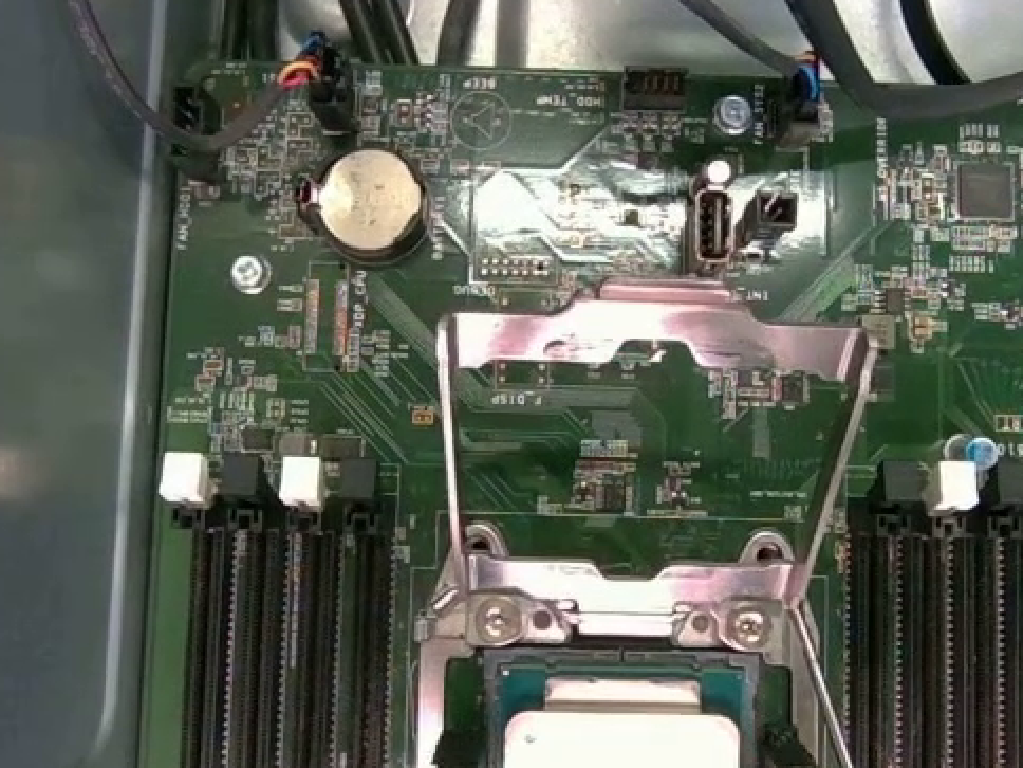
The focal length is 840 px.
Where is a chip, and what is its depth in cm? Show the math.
Pixel: (986, 195)
Endpoints: (958, 191), (1013, 191)
Apparent size = 1013 − 958 = 55 px
True size ≈ 1.1 cm
Distance = focal length × true size / apparent size = 840 × 1.1 / 55 = 16.8 cm
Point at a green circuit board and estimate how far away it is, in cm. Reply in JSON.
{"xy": [933, 231], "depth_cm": 16.8}
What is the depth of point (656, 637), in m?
0.155
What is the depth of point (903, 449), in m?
0.165
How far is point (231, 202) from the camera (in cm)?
16.6
